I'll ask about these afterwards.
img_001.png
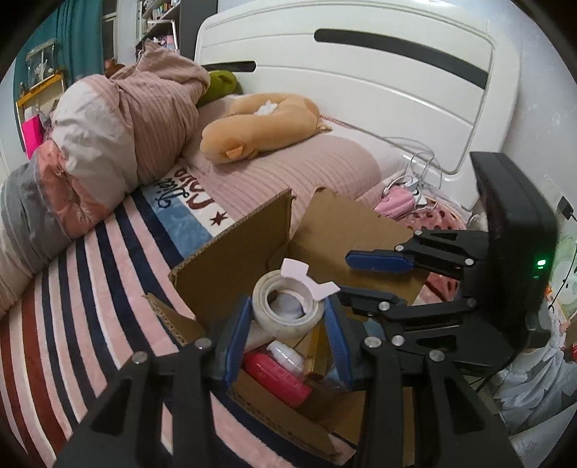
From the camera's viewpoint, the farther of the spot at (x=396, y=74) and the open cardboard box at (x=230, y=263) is the spot at (x=396, y=74).
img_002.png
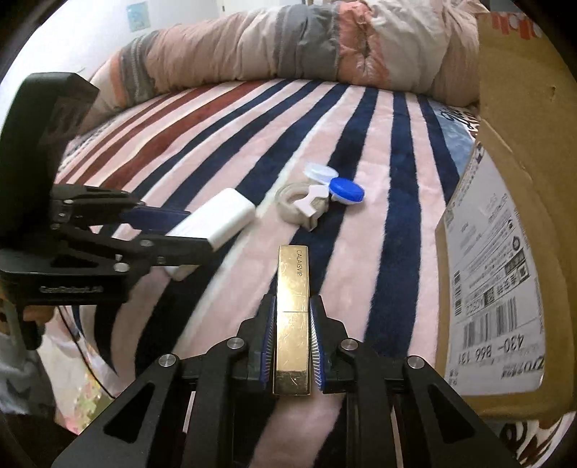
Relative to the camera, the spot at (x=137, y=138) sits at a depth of 12.7 inches.
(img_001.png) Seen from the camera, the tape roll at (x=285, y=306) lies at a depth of 4.9 inches.
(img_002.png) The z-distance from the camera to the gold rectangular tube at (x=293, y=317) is 4.4 inches.
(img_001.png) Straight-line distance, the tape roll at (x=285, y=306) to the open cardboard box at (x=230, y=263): 2.9 inches.
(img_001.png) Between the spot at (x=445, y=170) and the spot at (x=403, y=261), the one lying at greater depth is the spot at (x=445, y=170).
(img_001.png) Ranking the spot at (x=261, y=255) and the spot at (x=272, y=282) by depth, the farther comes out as the spot at (x=261, y=255).
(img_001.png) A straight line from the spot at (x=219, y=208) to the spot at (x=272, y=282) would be 13.9 inches long.
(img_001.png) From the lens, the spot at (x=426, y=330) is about 4.1 inches away.
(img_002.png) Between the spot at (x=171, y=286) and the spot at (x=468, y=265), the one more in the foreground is the spot at (x=468, y=265).
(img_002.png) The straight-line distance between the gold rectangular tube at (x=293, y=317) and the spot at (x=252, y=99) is 16.9 inches.
